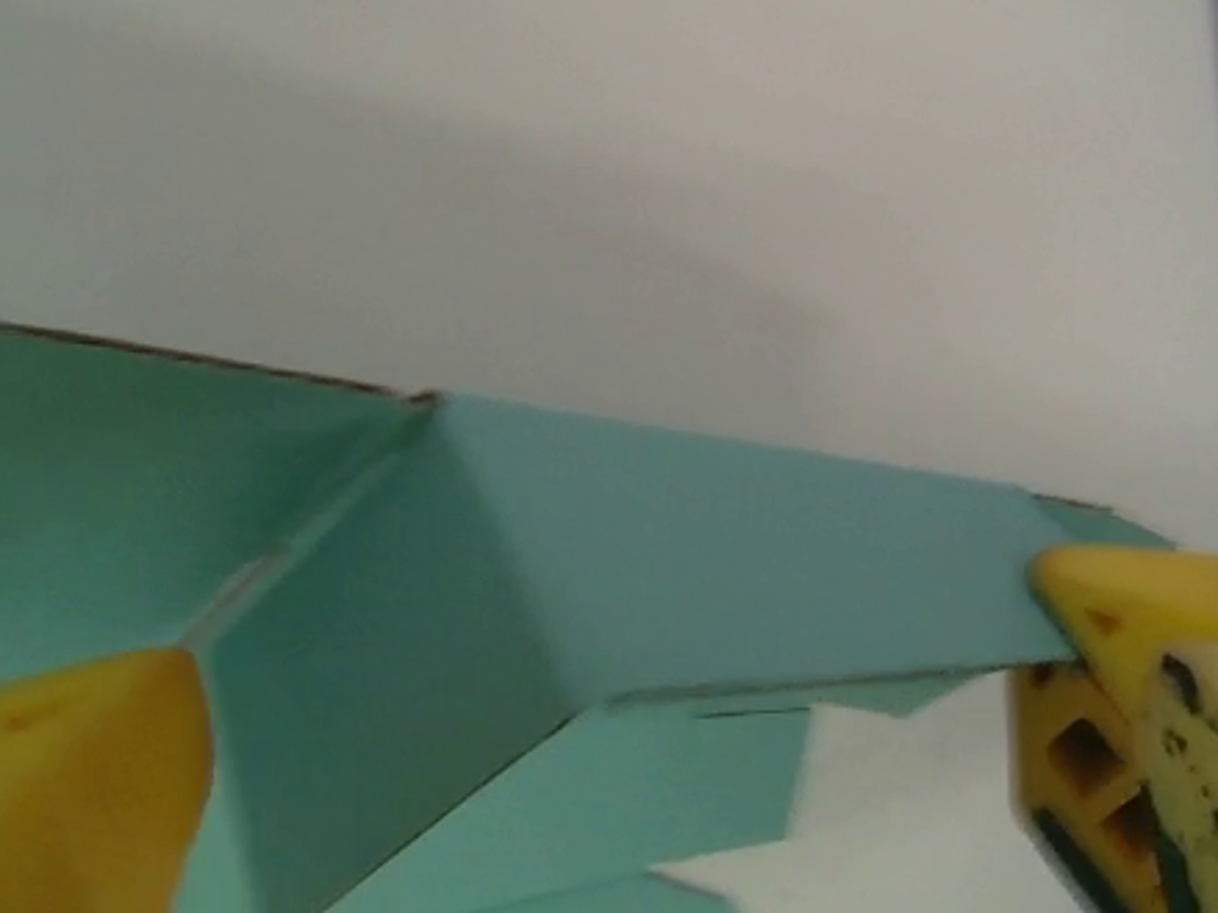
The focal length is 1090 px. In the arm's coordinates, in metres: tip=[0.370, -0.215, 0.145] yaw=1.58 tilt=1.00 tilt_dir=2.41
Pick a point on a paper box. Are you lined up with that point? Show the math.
Paper box: at (611, 575)
Going straight down, the gripper lands at: (548, 681)
Offset right in the picture: about 0.012 m
Offset up in the picture: about 0.010 m
Picture right, in the arm's axes = (cos(yaw), sin(yaw)) = (cos(1.58), sin(1.58)) = (-0.009, 1.000)
Picture up, in the arm's axes = (-sin(yaw), cos(yaw)) = (-1.000, -0.009)
Move = offset right * picture right + offset up * picture up = 0.012 * (-0.009, 1.000) + 0.010 * (-1.000, -0.009) = (-0.010, 0.012) m
Goal = tip + move = (0.370, -0.215) + (-0.010, 0.012) = (0.360, -0.203) m
Length of the move = sqrt((-0.010)^2 + 0.012^2) = 0.016 m
Lined up (within 0.02 m)? 0.016 < 0.02, so yes
